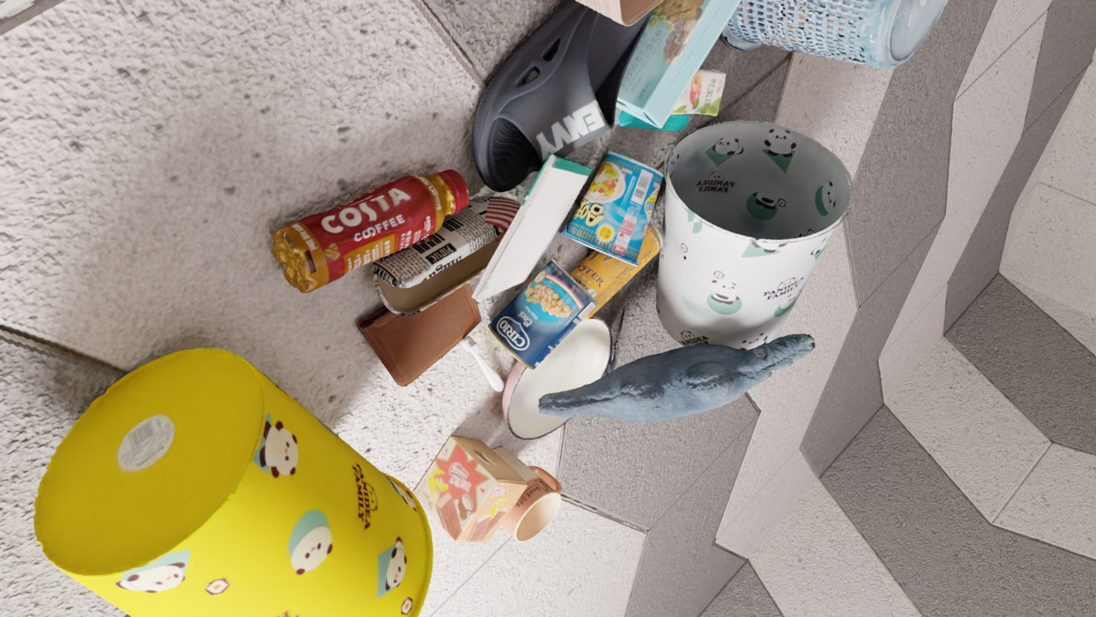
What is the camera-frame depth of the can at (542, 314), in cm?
90.7
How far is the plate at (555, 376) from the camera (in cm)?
104.6
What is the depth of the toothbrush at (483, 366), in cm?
92.5
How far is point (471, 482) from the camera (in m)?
0.96
